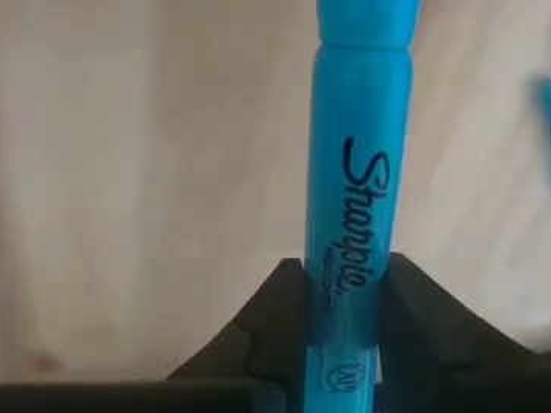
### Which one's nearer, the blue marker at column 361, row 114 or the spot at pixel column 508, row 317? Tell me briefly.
The blue marker at column 361, row 114 is closer.

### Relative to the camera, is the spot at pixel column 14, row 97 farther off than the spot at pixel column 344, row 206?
yes

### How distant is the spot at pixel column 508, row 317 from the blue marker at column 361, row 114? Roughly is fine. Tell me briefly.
That's roughly 29 cm.

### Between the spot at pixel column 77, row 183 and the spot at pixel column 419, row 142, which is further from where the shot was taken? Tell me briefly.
The spot at pixel column 419, row 142 is the more distant one.

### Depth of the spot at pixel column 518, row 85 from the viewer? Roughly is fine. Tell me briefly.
I'd say 20 cm.

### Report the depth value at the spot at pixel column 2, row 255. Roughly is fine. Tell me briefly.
Maybe 18 cm.

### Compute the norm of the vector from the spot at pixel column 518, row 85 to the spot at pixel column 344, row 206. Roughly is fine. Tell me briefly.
Roughly 15 cm in a straight line.

